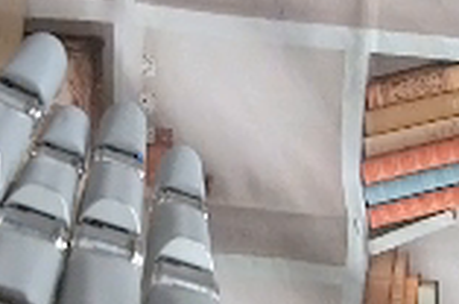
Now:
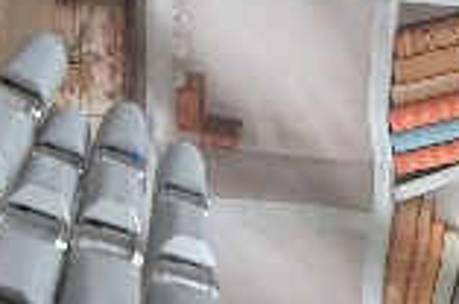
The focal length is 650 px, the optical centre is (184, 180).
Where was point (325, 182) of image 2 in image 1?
[299, 236]
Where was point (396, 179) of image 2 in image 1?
[370, 232]
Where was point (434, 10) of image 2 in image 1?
[404, 62]
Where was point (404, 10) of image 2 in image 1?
[375, 62]
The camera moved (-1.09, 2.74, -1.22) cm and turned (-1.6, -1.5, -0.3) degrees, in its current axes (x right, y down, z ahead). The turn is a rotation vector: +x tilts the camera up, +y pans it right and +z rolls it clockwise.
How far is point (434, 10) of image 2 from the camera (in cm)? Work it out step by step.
Same point in image 1: (404, 62)
Lens distortion: small, but non-square pixels can throw off triangulation
Depth by eye: about 55.3 cm
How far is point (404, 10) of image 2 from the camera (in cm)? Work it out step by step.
Same point in image 1: (375, 62)
Lens distortion: small, but non-square pixels can throw off triangulation
Depth by eye: about 55.2 cm
